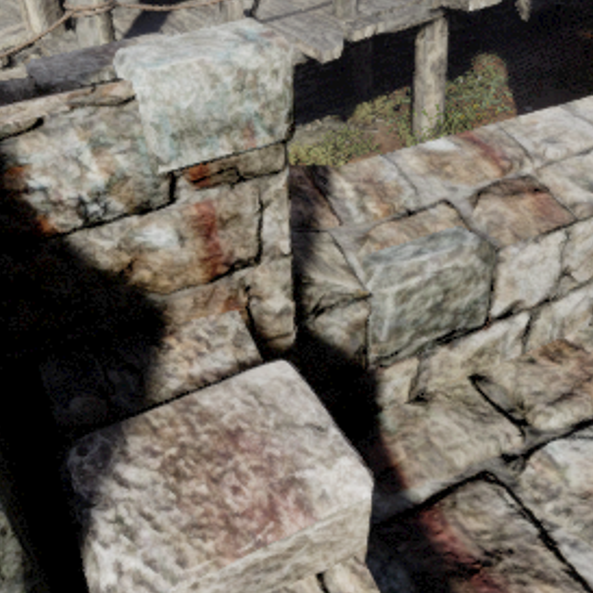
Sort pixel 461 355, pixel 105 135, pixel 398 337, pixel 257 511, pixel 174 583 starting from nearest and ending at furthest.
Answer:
pixel 174 583, pixel 257 511, pixel 105 135, pixel 398 337, pixel 461 355

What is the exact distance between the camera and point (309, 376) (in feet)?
10.7

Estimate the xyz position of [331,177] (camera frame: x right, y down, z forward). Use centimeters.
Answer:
(16, -59, 356)

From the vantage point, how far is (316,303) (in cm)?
302

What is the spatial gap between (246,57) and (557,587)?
240 cm

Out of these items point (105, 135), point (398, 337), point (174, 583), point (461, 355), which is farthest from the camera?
point (461, 355)

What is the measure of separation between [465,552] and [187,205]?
77.1 inches

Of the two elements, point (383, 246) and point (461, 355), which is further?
point (461, 355)

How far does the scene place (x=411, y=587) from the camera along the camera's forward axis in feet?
9.54

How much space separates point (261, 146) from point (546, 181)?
2062mm

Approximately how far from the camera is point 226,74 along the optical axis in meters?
1.94

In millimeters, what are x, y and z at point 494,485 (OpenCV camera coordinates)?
(904, 886, 3295)

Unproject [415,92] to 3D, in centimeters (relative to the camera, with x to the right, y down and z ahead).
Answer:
(164, -286, 1017)

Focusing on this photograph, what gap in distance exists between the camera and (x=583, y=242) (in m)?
3.65

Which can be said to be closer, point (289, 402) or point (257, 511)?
point (257, 511)

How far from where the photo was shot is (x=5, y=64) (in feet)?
27.8

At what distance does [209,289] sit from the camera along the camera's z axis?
2352 mm

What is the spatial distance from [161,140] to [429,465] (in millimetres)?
2163

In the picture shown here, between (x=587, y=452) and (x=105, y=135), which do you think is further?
(x=587, y=452)

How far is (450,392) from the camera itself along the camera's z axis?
377 centimetres

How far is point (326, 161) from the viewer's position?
10.2 metres

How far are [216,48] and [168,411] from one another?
41.5 inches

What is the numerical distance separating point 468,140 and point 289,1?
6466 millimetres
